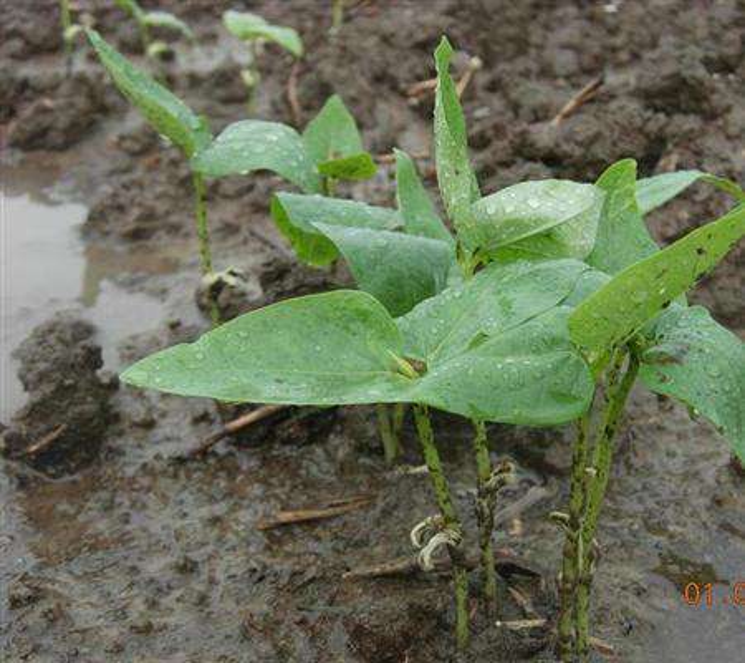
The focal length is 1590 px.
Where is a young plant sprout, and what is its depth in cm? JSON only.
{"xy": [169, 130], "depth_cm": 56.2}
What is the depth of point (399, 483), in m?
0.567
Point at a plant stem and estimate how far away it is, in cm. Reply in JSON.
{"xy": [447, 521], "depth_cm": 47.6}
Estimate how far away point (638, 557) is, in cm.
53.3
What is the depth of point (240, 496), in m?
0.573
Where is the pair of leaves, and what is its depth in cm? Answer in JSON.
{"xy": [378, 353], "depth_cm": 43.5}
